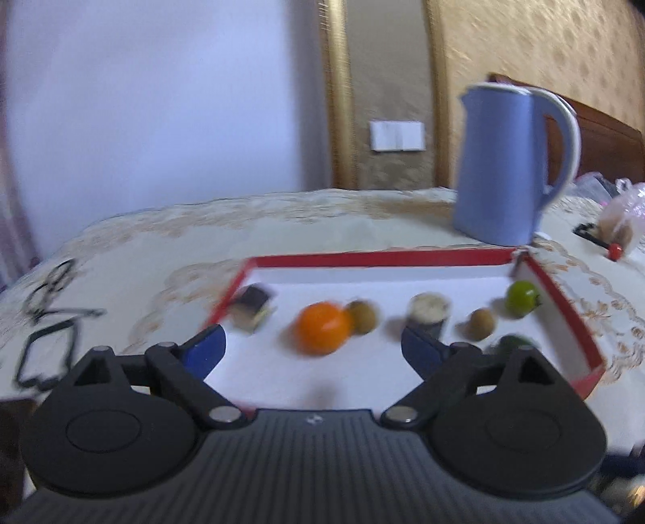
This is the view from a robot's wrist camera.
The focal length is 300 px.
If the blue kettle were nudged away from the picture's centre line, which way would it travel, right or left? Right.
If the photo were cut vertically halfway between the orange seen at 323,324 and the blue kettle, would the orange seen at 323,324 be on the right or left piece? Left.
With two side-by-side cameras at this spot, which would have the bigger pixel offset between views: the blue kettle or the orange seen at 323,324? The orange.
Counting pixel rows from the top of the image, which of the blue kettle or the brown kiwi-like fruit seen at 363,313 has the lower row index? The blue kettle.
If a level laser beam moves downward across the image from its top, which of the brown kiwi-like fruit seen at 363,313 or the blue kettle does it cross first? The blue kettle.
